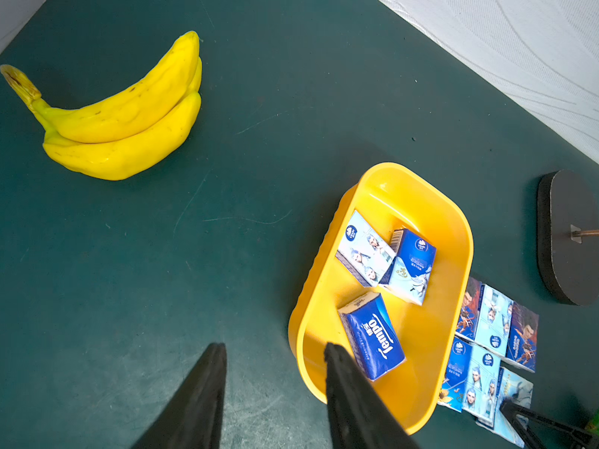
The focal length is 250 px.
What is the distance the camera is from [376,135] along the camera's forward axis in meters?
0.371

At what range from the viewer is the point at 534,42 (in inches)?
16.54

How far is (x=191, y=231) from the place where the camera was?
0.268 meters

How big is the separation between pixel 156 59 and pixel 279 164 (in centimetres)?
18.6

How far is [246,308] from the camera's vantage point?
0.908 ft

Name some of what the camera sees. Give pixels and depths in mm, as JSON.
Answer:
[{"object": "shallow yellow-orange plastic storage box", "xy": [400, 171], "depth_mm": 302}]

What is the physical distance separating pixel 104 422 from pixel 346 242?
28.9cm

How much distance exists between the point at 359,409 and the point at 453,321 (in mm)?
277

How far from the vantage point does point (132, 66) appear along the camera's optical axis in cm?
27.0

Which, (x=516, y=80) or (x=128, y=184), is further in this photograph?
(x=516, y=80)

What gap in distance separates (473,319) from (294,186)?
0.935 ft

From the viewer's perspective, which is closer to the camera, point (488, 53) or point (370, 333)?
point (370, 333)

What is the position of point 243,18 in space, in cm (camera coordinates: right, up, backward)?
(-7.6, 25.9, -32.6)

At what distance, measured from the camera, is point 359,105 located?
0.369 metres

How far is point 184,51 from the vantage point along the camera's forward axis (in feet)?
0.750

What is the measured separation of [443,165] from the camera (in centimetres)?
40.5

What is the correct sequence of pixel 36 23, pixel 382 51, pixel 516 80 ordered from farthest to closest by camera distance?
1. pixel 516 80
2. pixel 382 51
3. pixel 36 23

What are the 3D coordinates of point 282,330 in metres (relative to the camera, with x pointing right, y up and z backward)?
(-0.021, -0.112, -0.287)
